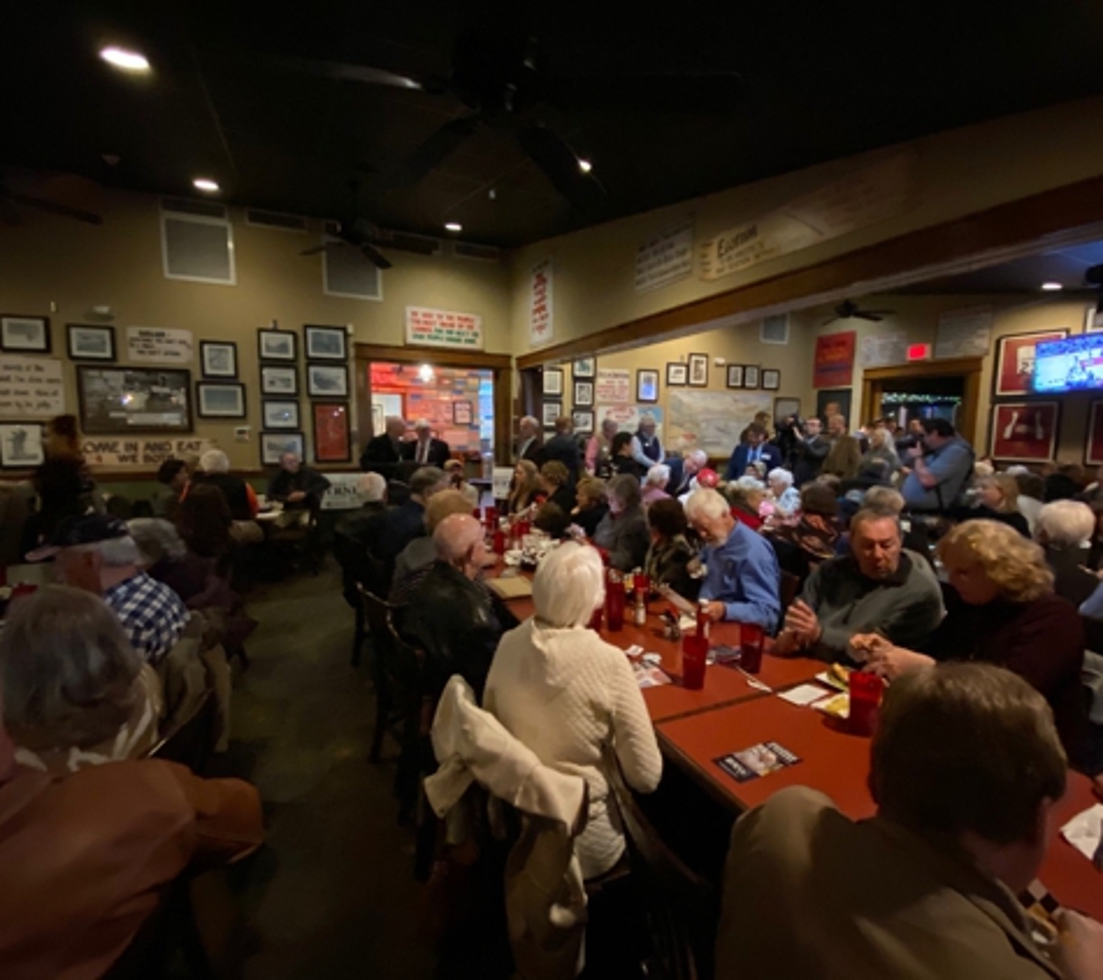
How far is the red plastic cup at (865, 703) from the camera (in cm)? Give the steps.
Edges: (867, 671), (865, 736)
Real span ≈ 17.3 cm
Span in the image = √((867 - 865)² + (736 - 671)²) = 65 px
Focal length ≈ 580 px
Depth = focal length × real span / span in the image = 580 × 17.3 / 65 = 154.4 cm
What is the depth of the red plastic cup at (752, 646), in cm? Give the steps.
Edges: (752, 624), (752, 674)
Real span ≈ 16.6 cm
Span in the image = 674 - 624 = 50 px
Depth = focal length × real span / span in the image = 580 × 16.6 / 50 = 192.6 cm
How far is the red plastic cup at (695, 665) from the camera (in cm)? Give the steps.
Edges: (695, 633), (694, 690)
Real span ≈ 17.8 cm
Span in the image = √((695 - 694)² + (690 - 633)²) = 57 px
Depth = focal length × real span / span in the image = 580 × 17.8 / 57 = 181.1 cm
